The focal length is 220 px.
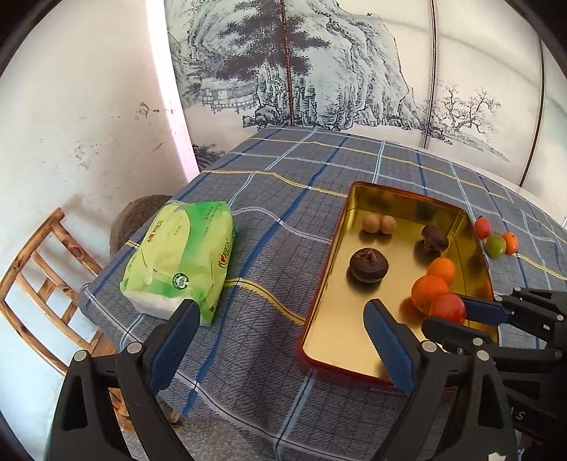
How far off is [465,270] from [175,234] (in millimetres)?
331

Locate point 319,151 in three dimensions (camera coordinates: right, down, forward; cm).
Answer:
(8.6, -20.6, 47.0)

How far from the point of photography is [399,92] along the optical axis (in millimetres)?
517

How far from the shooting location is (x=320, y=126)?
0.700m

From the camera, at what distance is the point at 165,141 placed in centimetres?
83.1

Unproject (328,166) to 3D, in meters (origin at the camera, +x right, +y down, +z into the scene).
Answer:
(0.093, -0.148, 0.412)

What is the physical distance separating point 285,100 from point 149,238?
27.38 inches

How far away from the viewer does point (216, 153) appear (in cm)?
90.5

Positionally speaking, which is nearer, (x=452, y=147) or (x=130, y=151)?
(x=452, y=147)

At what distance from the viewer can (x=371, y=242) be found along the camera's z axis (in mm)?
259

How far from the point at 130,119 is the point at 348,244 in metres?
0.922

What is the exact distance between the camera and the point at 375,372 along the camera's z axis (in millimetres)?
150

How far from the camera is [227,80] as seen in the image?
2.093ft

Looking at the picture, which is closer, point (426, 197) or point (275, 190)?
point (426, 197)

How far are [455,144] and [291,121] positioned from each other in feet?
2.022

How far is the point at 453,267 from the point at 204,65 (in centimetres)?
95.1

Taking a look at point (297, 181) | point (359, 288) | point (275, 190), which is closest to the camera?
point (359, 288)

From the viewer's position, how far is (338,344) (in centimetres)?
17.4

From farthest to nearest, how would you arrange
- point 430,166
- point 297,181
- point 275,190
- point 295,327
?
point 430,166 > point 297,181 > point 275,190 > point 295,327

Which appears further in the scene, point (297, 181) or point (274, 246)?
point (297, 181)

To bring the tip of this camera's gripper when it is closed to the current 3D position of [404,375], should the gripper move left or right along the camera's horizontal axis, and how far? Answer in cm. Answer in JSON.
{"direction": "right", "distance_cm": 4.5}

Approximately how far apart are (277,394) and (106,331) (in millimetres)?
210

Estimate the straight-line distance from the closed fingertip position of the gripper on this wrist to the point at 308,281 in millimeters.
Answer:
99

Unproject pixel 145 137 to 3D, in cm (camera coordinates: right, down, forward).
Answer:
(-58.4, -43.9, 72.0)

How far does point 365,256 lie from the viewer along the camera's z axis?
20.9cm

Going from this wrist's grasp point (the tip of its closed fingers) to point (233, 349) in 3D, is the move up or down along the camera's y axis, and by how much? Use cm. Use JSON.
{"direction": "down", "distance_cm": 5.0}

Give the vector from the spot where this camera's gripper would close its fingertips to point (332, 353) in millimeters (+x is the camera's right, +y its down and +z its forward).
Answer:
(44, 63, 38)
